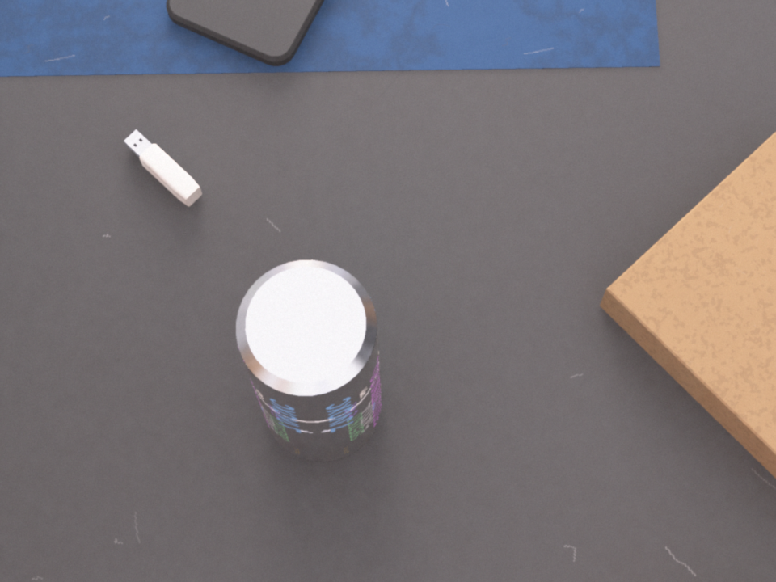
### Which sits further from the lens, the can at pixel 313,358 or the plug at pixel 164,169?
The plug.

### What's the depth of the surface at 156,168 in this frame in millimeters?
Approximately 737 mm.

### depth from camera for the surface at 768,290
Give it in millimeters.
Approximately 701 mm.

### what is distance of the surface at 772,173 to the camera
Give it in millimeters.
Approximately 717 mm.

